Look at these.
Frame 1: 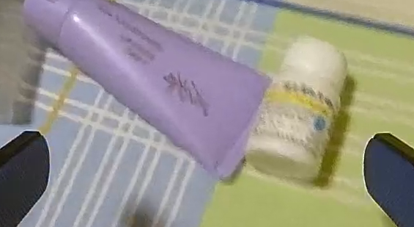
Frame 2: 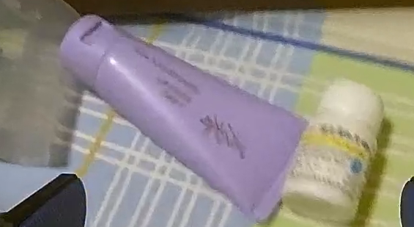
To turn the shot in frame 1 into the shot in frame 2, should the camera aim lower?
No.
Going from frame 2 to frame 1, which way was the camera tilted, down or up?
Down.
